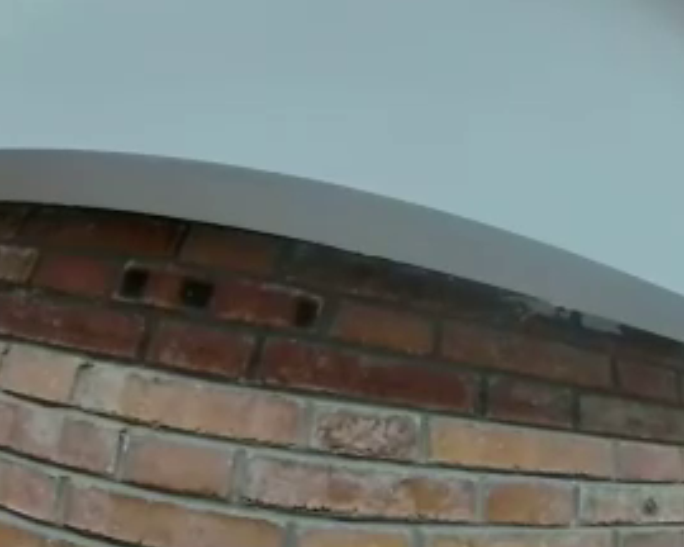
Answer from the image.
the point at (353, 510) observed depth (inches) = 13.0
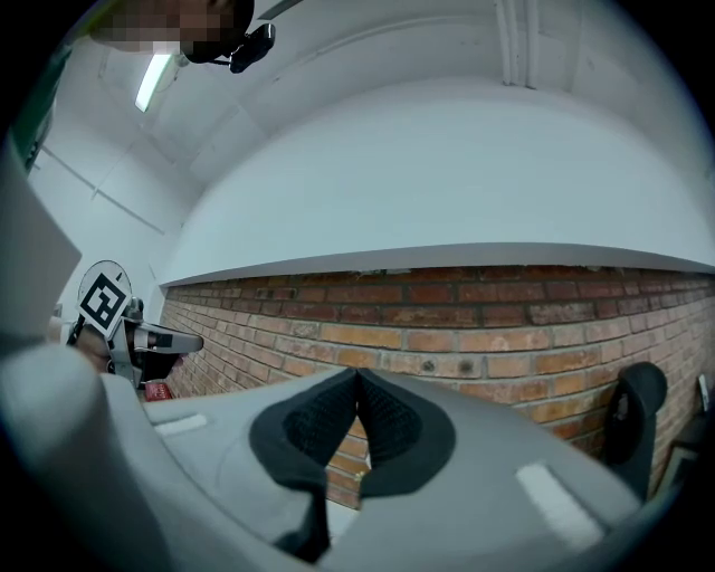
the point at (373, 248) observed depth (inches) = 13.5
